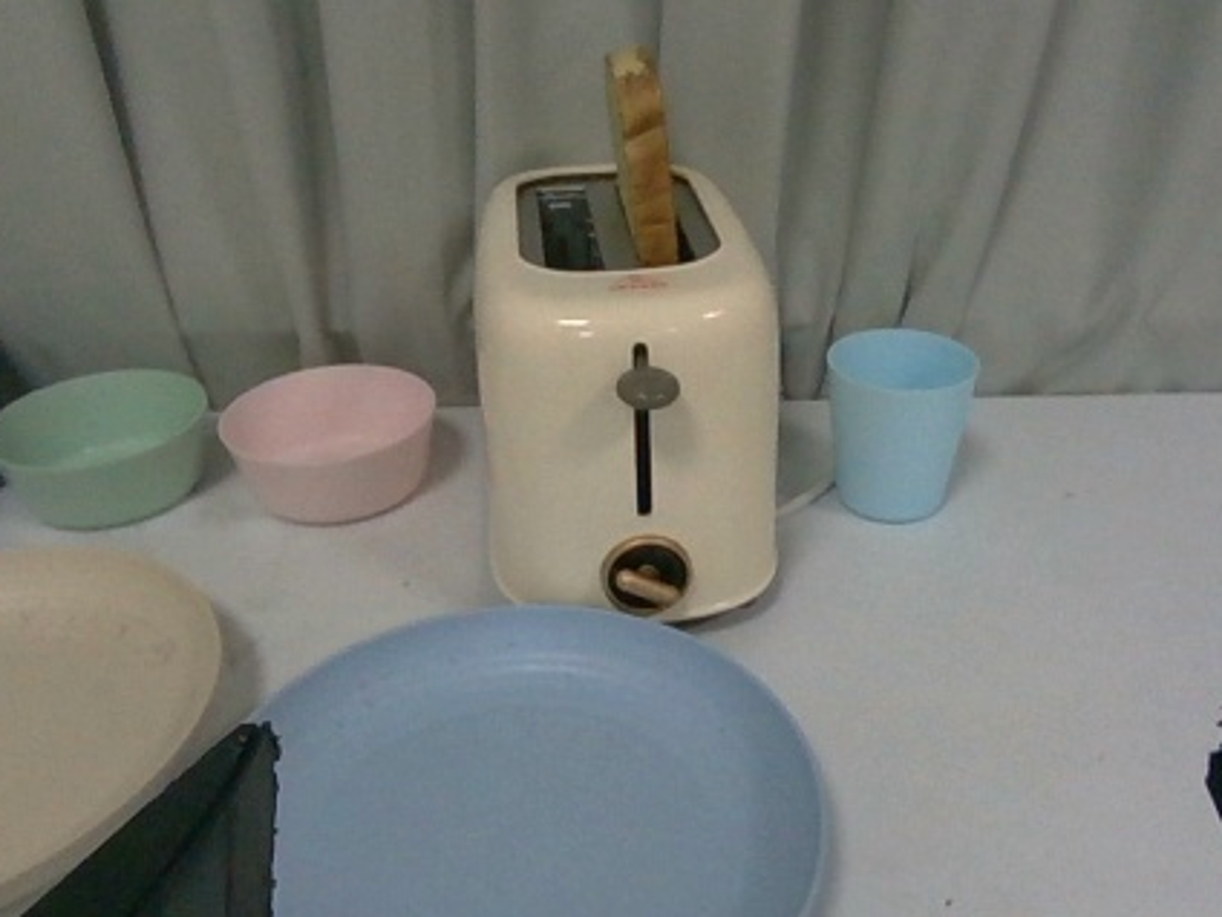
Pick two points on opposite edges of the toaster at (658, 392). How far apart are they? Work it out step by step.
Real size: about 12.7 cm
Edge pixels: (479, 392), (776, 392)
Apparent size = 776 - 479 = 297 px
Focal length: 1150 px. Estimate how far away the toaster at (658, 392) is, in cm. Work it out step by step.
Depth = focal length * real size / apparent size = 1150 * 12.7 / 297 = 49.2 cm
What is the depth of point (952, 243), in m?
0.644
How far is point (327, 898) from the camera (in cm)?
39.9
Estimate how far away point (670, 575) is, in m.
0.500
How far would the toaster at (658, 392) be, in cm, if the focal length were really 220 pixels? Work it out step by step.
Depth = focal length * real size / apparent size = 220 * 12.7 / 297 = 9.4 cm
